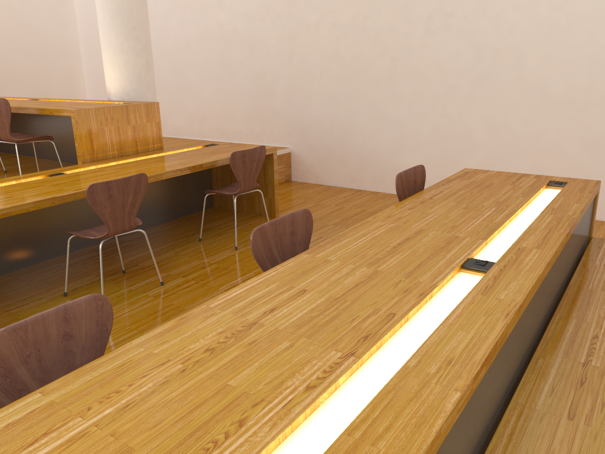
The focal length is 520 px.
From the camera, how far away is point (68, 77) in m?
7.40

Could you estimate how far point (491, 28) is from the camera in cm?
433

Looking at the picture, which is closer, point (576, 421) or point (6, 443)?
point (6, 443)

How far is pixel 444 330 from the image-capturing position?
4.35 ft

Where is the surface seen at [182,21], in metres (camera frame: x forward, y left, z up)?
(6.23, 1.42, 2.44)

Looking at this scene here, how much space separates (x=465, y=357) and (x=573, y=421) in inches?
20.3

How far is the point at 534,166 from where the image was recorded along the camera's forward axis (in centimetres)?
441

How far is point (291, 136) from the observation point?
576 centimetres

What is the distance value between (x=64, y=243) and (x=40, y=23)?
15.3ft

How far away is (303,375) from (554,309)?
1.47m

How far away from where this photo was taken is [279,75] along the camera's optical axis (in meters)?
5.65

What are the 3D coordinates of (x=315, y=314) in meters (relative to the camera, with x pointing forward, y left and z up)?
(1.42, -0.04, -0.24)

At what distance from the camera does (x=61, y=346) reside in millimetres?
1303

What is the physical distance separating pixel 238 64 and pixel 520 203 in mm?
4218

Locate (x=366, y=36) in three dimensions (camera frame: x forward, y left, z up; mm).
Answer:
(4965, -607, 1800)

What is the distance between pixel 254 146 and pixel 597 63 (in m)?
2.73

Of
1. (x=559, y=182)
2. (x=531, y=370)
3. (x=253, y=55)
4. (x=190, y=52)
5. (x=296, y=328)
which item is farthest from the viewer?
(x=190, y=52)

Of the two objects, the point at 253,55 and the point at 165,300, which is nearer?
the point at 165,300

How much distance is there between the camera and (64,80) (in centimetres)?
735

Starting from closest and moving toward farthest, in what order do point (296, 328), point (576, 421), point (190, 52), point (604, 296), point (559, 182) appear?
point (296, 328) → point (576, 421) → point (604, 296) → point (559, 182) → point (190, 52)

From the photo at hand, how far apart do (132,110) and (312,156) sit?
217 centimetres

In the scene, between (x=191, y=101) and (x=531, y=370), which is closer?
(x=531, y=370)

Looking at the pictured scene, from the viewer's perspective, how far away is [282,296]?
5.05ft
